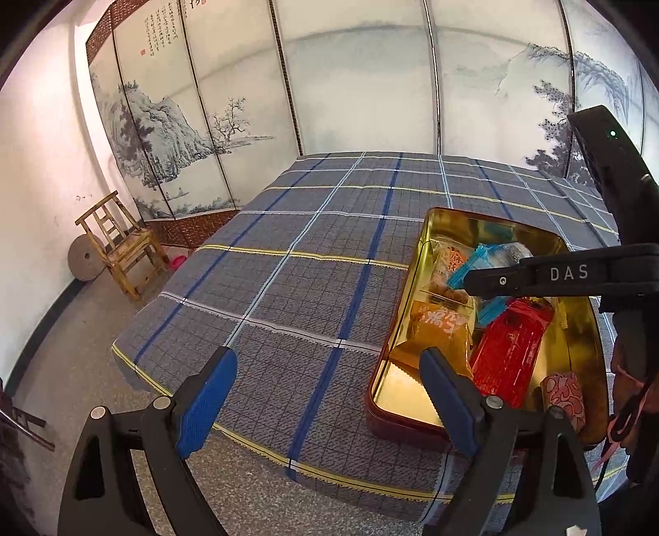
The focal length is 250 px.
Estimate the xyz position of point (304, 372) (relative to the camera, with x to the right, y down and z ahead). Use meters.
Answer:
(-0.019, 0.074, 0.194)

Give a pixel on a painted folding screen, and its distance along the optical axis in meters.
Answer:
[350,91], 0.652 meters

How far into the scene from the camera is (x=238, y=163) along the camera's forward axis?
3.382 feet

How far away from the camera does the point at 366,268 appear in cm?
27.7

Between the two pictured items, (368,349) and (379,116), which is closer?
(368,349)

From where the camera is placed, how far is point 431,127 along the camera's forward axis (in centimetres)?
65.6

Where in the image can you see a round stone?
(85, 258)

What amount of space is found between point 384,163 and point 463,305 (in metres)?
0.460

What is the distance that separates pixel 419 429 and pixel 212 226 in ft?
4.953

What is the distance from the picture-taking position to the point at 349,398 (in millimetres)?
173

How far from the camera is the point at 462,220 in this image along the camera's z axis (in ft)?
0.839

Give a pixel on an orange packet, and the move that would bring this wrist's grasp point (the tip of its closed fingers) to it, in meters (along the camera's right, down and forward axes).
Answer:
(441, 326), offset (0.080, -0.003, 0.034)

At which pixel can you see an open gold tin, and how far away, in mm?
[415, 400], 162 mm

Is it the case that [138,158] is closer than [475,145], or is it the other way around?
[475,145]

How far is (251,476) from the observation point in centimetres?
58.7

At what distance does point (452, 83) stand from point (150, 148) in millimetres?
1492

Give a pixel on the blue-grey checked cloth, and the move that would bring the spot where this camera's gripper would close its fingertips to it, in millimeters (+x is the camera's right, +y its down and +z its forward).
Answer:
[313, 248], offset (-18, -76, 189)

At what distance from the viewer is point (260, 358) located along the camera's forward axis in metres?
0.211

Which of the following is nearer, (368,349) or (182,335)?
(368,349)

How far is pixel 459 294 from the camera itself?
210 mm

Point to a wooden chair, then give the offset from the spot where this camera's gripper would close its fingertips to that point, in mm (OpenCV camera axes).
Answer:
(120, 248), offset (-1475, -267, 1211)

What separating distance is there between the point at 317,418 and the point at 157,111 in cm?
149.6

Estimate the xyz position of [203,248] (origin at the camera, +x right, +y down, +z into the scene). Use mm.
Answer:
(-203, -53, 377)
